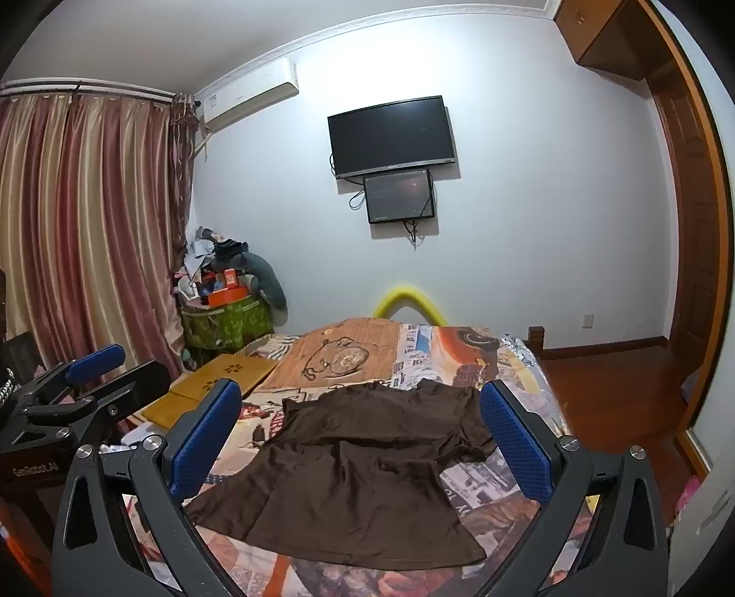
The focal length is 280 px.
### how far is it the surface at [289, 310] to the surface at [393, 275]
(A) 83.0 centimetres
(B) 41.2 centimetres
A

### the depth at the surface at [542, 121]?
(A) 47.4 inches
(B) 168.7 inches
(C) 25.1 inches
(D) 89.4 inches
A

